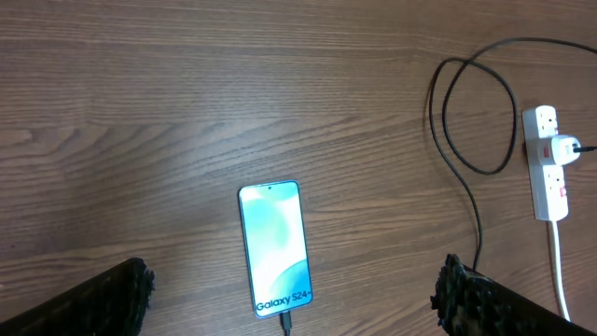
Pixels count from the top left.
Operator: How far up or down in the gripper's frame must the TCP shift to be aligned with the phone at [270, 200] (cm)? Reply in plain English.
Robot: The up/down move of the end effector in its own frame that lines it up with the phone at [270, 200] is 12.5 cm down.
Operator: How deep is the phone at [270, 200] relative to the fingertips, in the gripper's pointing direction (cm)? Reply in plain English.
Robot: Along where the gripper points, the separation between its tips and the phone at [270, 200] is 24.4 cm.
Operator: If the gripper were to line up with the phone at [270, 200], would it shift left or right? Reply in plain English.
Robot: With the gripper as reference, the phone at [270, 200] sits to the left.
